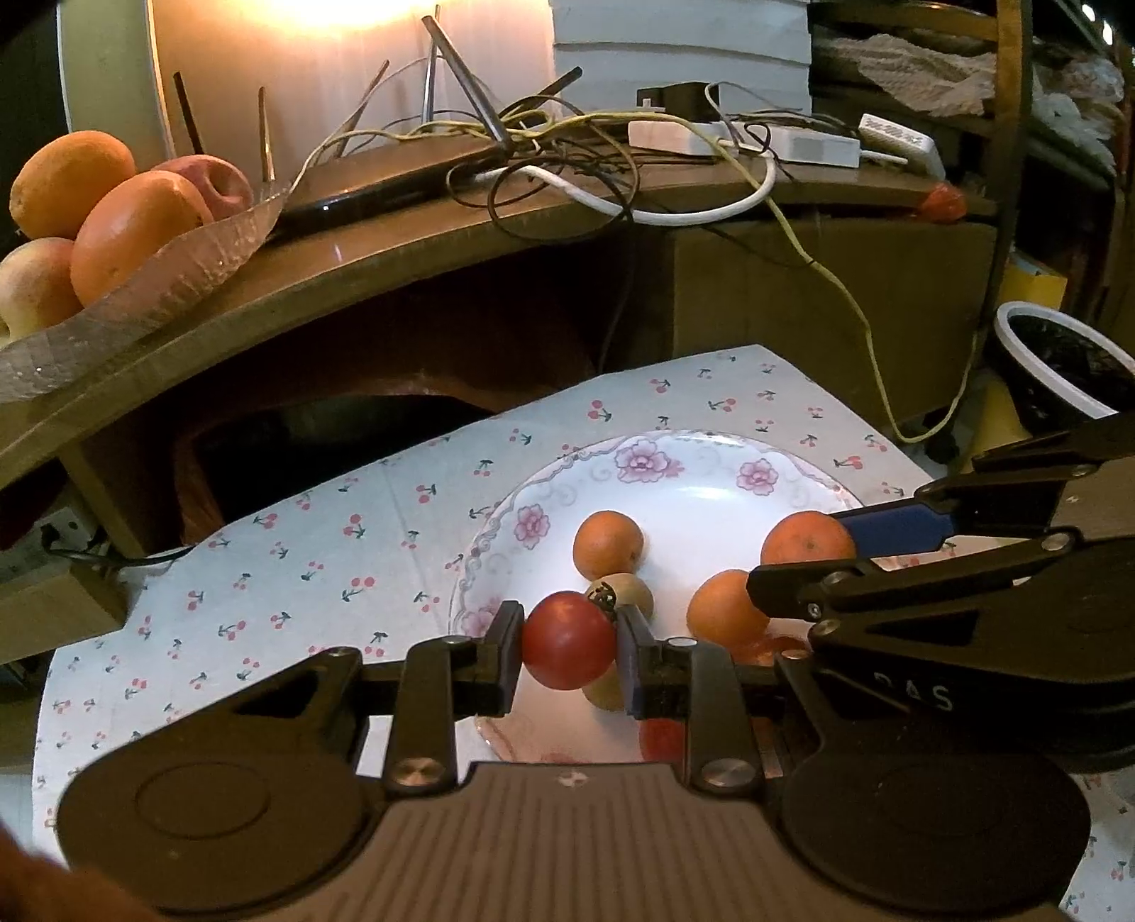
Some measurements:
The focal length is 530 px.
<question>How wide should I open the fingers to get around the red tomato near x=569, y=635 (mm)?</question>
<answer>26 millimeters</answer>
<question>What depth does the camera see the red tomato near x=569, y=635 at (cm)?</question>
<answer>13.6 centimeters</answer>
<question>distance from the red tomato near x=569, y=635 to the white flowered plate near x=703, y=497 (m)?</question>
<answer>0.131 meters</answer>
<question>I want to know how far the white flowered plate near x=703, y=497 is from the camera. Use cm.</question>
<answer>24.5 centimeters</answer>
